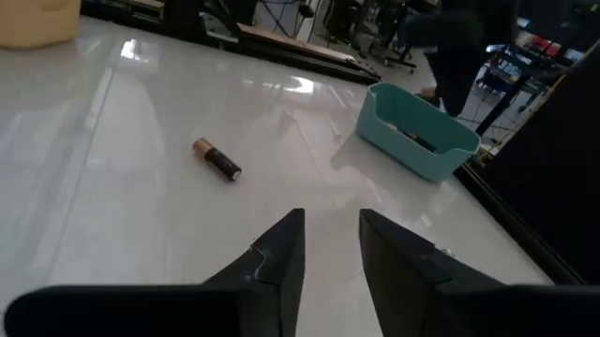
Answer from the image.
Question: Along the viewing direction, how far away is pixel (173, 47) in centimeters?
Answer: Approximately 43.0 cm

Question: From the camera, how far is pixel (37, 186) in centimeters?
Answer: Approximately 19.4 cm

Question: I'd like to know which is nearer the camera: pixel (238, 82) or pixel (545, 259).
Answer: Pixel (545, 259)

